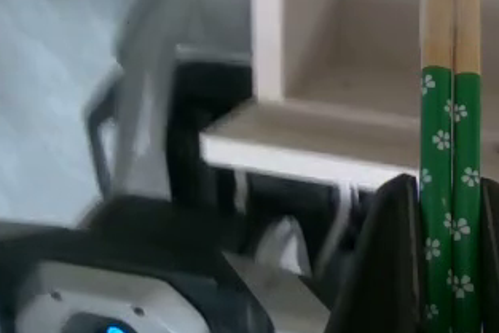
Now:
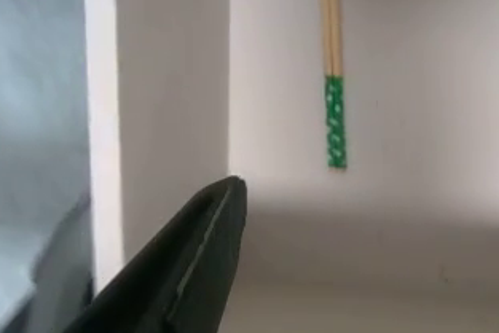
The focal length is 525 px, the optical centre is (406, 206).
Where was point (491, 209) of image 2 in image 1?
out of view
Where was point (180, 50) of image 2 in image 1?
out of view
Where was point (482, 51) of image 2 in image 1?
out of view
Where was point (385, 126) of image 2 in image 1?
out of view
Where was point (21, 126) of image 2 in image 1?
out of view
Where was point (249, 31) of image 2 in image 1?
out of view
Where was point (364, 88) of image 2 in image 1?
out of view
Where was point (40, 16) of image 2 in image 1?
out of view
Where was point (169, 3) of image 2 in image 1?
out of view
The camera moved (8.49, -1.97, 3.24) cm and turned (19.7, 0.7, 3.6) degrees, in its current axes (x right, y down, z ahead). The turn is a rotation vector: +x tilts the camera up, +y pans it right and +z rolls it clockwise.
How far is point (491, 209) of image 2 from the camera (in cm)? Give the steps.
Match in image 1: out of view, so can't triangulate
Depth by eye ≈ 41.4 cm
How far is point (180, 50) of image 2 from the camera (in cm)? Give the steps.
Match in image 1: out of view, so can't triangulate
Depth by eye ≈ 36.6 cm
